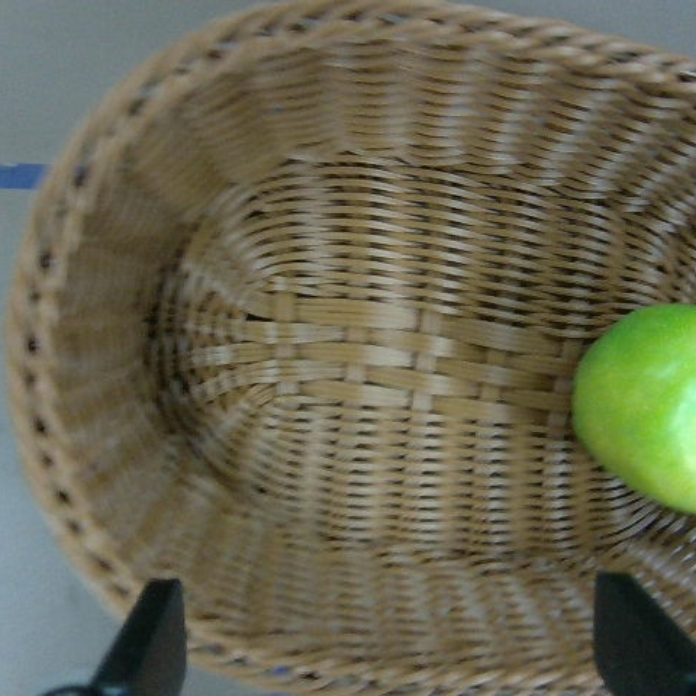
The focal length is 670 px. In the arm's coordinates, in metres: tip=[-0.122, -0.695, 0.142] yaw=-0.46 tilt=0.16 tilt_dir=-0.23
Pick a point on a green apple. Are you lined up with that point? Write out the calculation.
Green apple: pixel (688, 406)
Spot straight below the gripper: (316, 462)
Error right in the picture ≈ 0.129 m
Error up in the picture ≈ 0.027 m
Picture right, in the arm's axes = (cos(yaw), sin(yaw)) = (cos(-0.46), sin(-0.46)) = (0.896, -0.444)
Picture up, in the arm's axes = (-sin(yaw), cos(yaw)) = (0.444, 0.896)
Move = error right × picture right + error up × picture up = 0.129 × (0.896, -0.444) + 0.027 × (0.444, 0.896) = (0.128, -0.033) m
Goal = tip + move = (-0.122, -0.695) + (0.128, -0.033) = (0.006, -0.728) m
Distance to move = √(0.128² + (-0.033)²) = 0.132 m
Lined up (within 0.02 m)? 0.132 ≥ 0.02, so no
